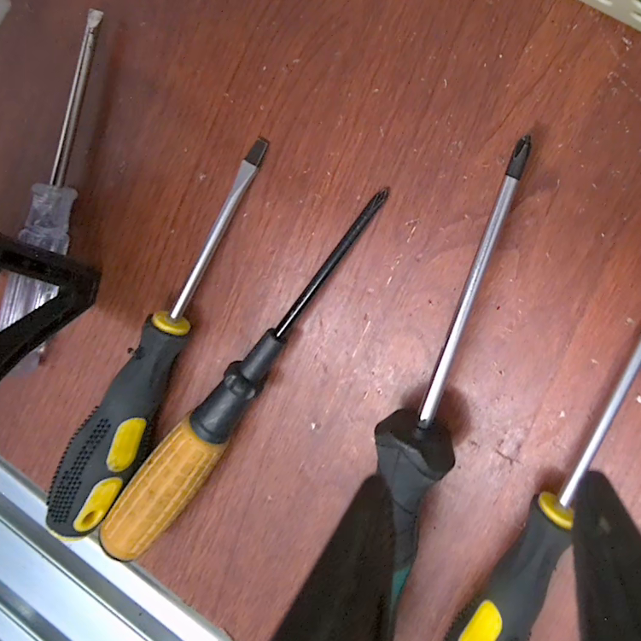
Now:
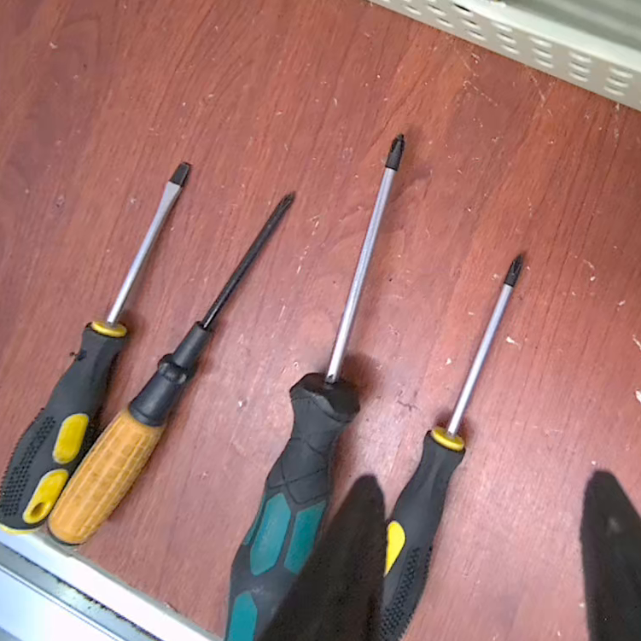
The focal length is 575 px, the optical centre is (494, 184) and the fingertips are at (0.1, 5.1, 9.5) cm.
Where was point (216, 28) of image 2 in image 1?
out of view
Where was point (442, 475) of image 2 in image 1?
[550, 557]
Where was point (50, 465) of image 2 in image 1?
[104, 473]
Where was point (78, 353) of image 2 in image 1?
[136, 350]
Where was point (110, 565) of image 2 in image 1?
[164, 578]
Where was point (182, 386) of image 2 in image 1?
[249, 401]
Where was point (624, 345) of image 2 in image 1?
out of view
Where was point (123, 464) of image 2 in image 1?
[182, 483]
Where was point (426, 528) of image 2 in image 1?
[526, 614]
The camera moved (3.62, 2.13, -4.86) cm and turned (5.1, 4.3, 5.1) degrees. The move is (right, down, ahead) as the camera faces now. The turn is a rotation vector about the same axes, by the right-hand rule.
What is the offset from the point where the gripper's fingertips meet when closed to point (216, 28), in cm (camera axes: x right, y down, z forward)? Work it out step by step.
Match in image 1: out of view, so can't triangulate
Depth ≈ 27.3 cm
Right of the camera ≈ -13.2 cm
Down from the camera ≈ -6.9 cm
Offset = (right, down, depth) − fingertips = (-13.2, -6.9, 27.3) − (0.1, 5.1, 9.5) = (-13.3, -12.0, 17.8) cm
Would closing now pinch that exact spot? no
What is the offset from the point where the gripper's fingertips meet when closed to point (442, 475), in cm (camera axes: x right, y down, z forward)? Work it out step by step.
Match in image 1: (550, 557)
Lens distortion: small
With the camera's turn undone = (550, 557) rotated by (-5.1, -4.3, -5.1) degrees = (546, 626)
Parallax in y = 626 − 475 = 151 px
Pixels from centre = 626 − 184 = 442 px
Depth = (focal length × move down − pixels from centre × move ahead) ÷ parallax = (575 × 2.13 − 442 × (-4.86)) ÷ 151 = (1224.75 − (-2148.12)) ÷ 151 = 3372.87 ÷ 151 = 22.3 cm
Right of the camera ≈ -2.0 cm
Down from the camera ≈ 10.5 cm
Offset = (right, down, depth) − fingertips = (-2.0, 10.5, 22.3) − (0.1, 5.1, 9.5) = (-2.1, 5.4, 12.8) cm
Would closing now pinch that exact spot? no
